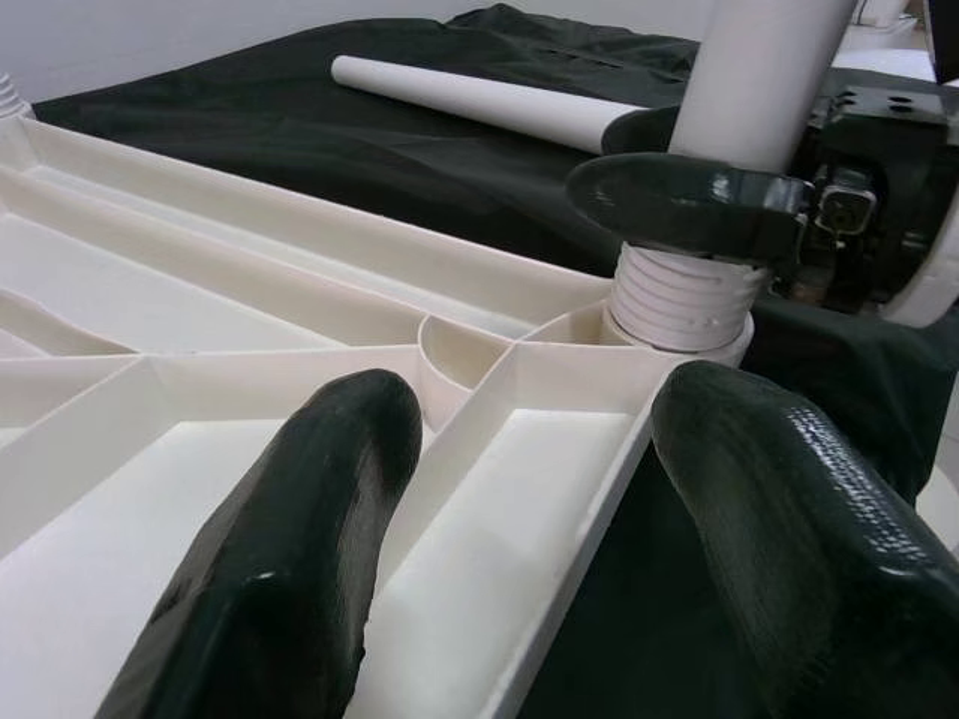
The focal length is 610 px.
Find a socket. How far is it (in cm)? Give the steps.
Position in the image: (673, 306)
Opposite edges: (612, 292), (746, 315)
Apparent size = sqrt((746 - 612)^2 + (315 - 292)^2) = 136 px
True size: about 4.5 cm
Depth = focal length * true size / apparent size = 610 * 4.5 / 136 = 20.2 cm
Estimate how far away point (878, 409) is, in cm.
22.2
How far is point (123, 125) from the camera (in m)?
0.400
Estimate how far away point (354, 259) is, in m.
0.266
